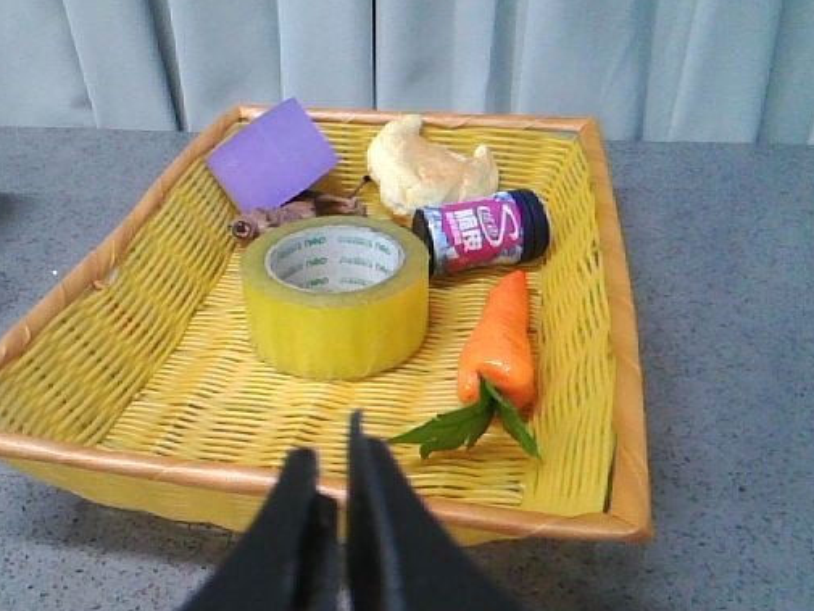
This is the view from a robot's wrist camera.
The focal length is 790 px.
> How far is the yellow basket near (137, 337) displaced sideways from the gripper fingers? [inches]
About 4.5 in to the left.
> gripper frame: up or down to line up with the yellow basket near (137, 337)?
Move the gripper down.
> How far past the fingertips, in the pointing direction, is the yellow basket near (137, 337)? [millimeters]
Looks like 323 mm.
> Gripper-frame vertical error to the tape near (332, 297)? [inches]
It's 3.3 in down.
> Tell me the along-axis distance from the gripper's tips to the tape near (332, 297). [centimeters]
The tape near (332, 297): 30.1 cm.
